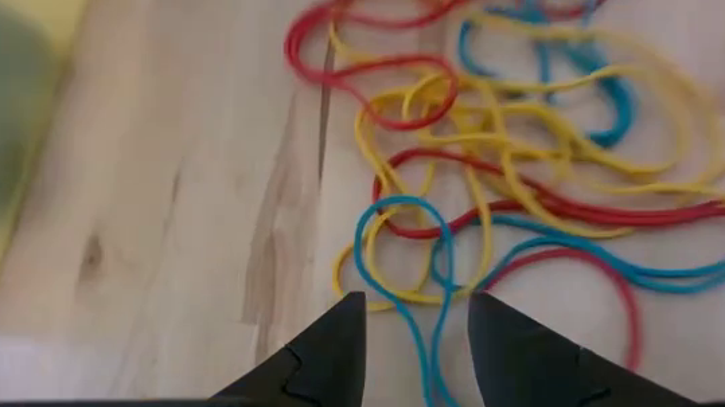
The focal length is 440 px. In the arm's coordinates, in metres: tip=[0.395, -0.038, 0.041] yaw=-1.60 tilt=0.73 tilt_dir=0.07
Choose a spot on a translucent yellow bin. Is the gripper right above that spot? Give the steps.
Translucent yellow bin: pixel (12, 27)
Spot straight below the gripper: (420, 329)
Gap right in the image ~ -0.146 m
Gap up in the image ~ 0.107 m
Image right, in the arm's axes = (cos(yaw), sin(yaw)) = (cos(-1.60), sin(-1.60)) = (-0.029, -1.000)
Image up, in the arm's axes = (-sin(yaw), cos(yaw)) = (1.000, -0.029)
Move = gap right * image right + gap up * image up = -0.146 * (-0.029, -1.000) + 0.107 * (1.000, -0.029) = (0.111, 0.143) m
Goal = tip + move = (0.395, -0.038) + (0.111, 0.143) = (0.506, 0.105) m
Distance to move = sqrt(0.111**2 + 0.143**2) = 0.181 m
Lined up (within 0.02 m)? 0.181 >= 0.02, so no
